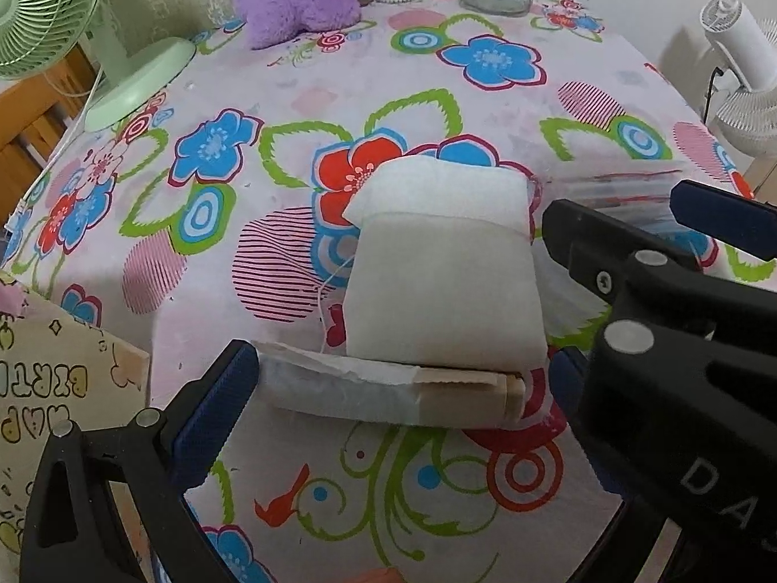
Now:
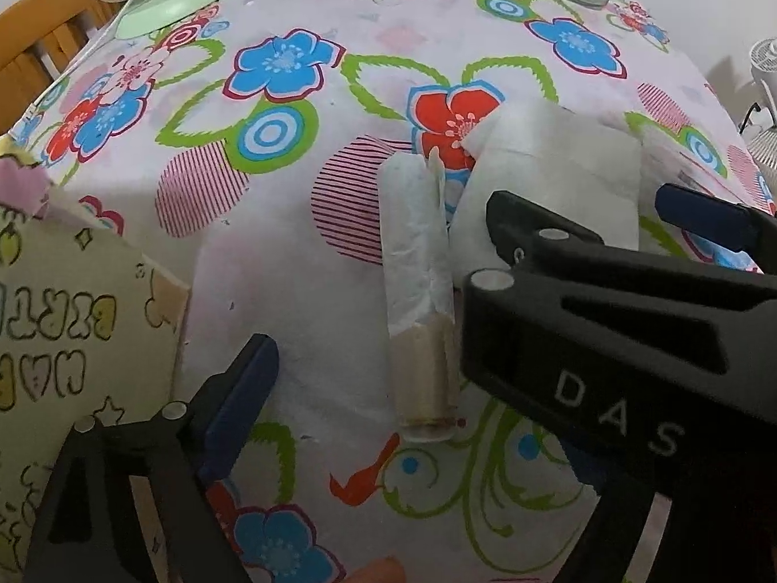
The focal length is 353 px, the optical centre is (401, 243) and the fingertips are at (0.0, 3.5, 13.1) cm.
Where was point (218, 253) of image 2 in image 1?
[168, 325]
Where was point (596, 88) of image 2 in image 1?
[508, 104]
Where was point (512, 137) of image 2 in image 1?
[391, 196]
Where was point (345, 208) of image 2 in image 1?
[259, 276]
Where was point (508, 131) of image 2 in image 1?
[386, 191]
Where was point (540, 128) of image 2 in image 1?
[418, 182]
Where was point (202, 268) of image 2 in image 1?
[157, 338]
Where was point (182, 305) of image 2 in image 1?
[145, 368]
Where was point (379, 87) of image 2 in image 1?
[289, 156]
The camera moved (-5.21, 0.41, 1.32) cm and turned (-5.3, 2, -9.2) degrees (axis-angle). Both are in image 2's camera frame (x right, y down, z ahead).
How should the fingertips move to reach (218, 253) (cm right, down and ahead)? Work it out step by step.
Match in image 1: (168, 325)
Lens distortion: too large to triangulate
Depth ≈ 13.3 cm
Right of the camera ≈ -7.6 cm
Down from the camera ≈ 0.4 cm
Offset = (right, down, depth) − fingertips = (-7.6, 0.4, 13.3) − (0.0, 3.5, 13.1) = (-7.6, -3.1, 0.2) cm
Between the fingers? no
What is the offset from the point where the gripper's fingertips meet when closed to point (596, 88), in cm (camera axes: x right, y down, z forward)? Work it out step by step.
Match in image 1: (508, 104)
Lens distortion: too large to triangulate
Depth ≈ 19.5 cm
Right of the camera ≈ 13.2 cm
Down from the camera ≈ -10.5 cm
Offset = (right, down, depth) − fingertips = (13.2, -10.5, 19.5) − (0.0, 3.5, 13.1) = (13.2, -14.0, 6.4) cm
Between the fingers? no
